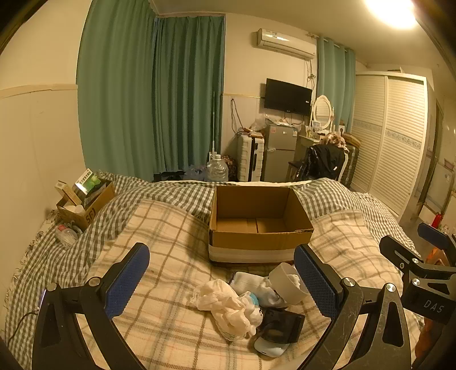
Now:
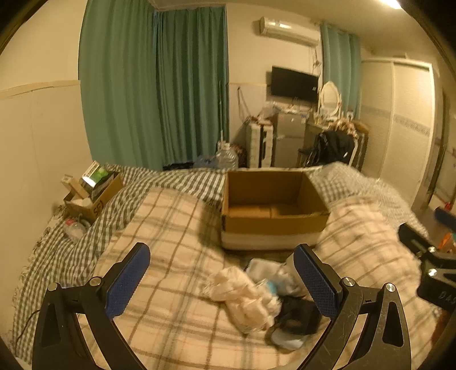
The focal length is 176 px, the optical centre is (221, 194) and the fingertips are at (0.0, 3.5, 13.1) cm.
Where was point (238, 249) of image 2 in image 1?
[225, 262]
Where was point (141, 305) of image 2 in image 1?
[133, 312]
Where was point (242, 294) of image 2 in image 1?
[227, 305]
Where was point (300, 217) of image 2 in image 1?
[284, 233]
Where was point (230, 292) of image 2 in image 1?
[215, 303]
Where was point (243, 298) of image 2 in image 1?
[227, 309]
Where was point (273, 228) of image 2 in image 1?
[258, 243]
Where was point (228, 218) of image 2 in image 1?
[215, 233]
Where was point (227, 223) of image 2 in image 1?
[213, 238]
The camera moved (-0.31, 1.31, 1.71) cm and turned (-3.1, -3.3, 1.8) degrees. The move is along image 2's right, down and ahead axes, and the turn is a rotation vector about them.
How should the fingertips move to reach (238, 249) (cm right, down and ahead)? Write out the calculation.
Match in image 1: (225, 262)
Lens distortion: small
Corrected for the turn = (225, 262) rotated by (3.1, 3.3, -1.8) degrees = (237, 251)
Parallax in y = 251 - 249 = 2 px, too small to triangulate
Depth ~ 35.5 cm
Right of the camera ~ 3.7 cm
Down from the camera ~ 11.6 cm
From the fingertips = (right, down, depth) - fingertips = (3.7, 11.6, 35.5) - (0.0, 3.5, 13.1) = (3.7, 8.1, 22.4) cm
Is that point where the fingertips would close? no
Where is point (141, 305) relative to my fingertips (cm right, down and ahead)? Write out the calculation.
Match in image 1: (133, 312)
Lens distortion: too large to triangulate
Depth ~ 18.7 cm
Right of the camera ~ -10.9 cm
Down from the camera ~ 15.2 cm
From the fingertips = (right, down, depth) - fingertips = (-10.9, 15.2, 18.7) - (0.0, 3.5, 13.1) = (-10.9, 11.7, 5.6) cm
Is that point where the fingertips would close? no
